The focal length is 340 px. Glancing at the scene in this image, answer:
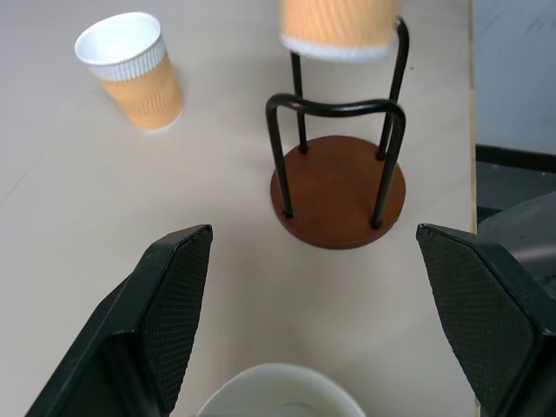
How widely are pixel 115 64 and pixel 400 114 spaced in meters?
0.23

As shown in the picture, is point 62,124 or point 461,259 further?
point 62,124

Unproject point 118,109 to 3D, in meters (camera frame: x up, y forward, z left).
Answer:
(0.102, 0.348, 0.163)

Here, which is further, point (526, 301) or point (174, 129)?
point (174, 129)

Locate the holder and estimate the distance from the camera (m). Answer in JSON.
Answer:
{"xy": [339, 186], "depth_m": 0.263}

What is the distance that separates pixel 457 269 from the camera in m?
0.08

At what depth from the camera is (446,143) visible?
282mm

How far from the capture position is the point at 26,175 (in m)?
0.31

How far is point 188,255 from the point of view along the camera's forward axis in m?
0.08

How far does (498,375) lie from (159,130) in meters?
0.32

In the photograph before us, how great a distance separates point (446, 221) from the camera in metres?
0.24

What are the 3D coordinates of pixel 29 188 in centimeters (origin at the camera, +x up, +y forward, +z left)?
(1.9, 30.4, 22.3)

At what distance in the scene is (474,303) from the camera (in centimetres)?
7.4

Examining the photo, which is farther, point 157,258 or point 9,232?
point 9,232

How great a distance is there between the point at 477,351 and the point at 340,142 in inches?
9.05

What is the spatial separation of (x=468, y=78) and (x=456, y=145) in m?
0.09

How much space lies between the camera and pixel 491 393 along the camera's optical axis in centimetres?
6.9

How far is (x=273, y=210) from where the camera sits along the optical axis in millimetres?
265
